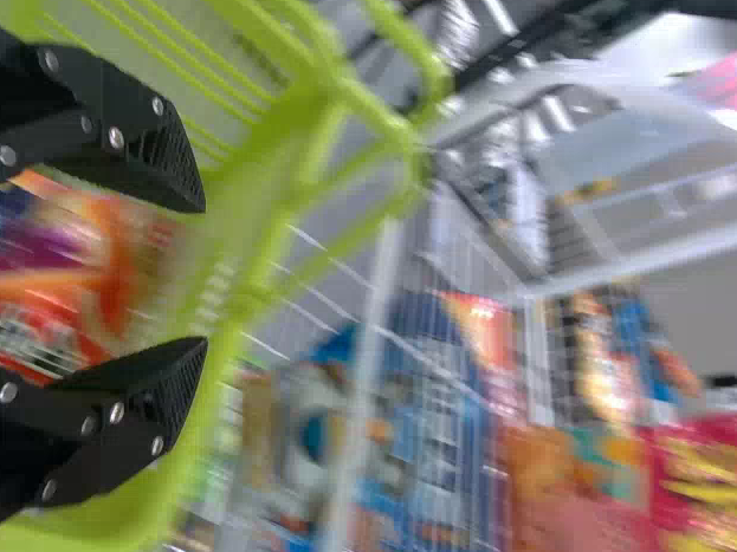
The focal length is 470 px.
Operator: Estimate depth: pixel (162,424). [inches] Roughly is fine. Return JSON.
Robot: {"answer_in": 6}
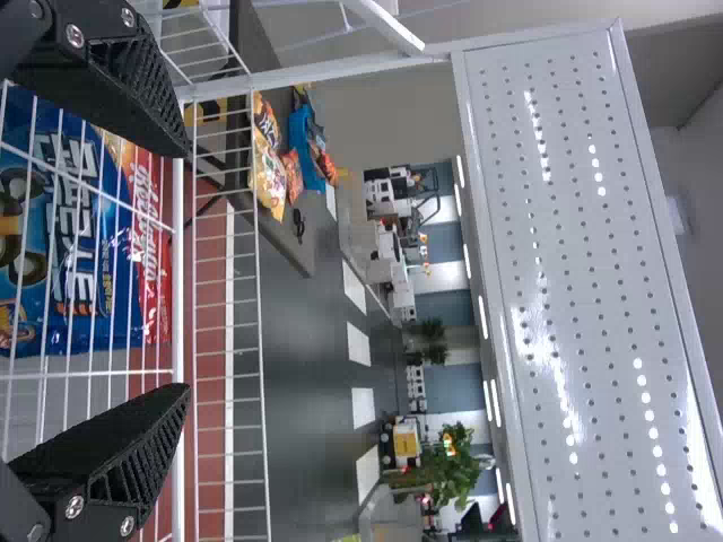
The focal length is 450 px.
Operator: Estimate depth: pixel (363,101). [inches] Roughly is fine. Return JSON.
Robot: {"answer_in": 82}
